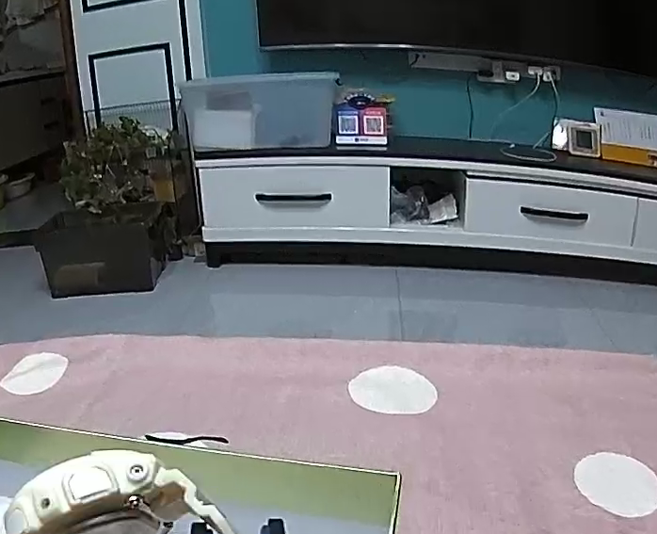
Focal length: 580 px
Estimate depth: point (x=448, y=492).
Roughly 35.1 centimetres.
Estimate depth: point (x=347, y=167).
Roughly 177.5 centimetres.
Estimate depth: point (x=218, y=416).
Roughly 42.8 centimetres.
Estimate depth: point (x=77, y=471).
Roughly 10.9 centimetres.
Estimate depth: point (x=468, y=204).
Roughly 180.1 centimetres.
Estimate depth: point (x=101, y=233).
Roughly 171.1 centimetres.
